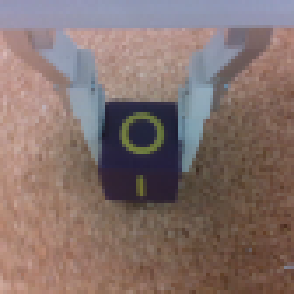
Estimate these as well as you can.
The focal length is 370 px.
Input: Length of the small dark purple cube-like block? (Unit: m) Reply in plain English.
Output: About 0.048 m, I think.
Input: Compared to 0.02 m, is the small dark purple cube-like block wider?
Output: yes
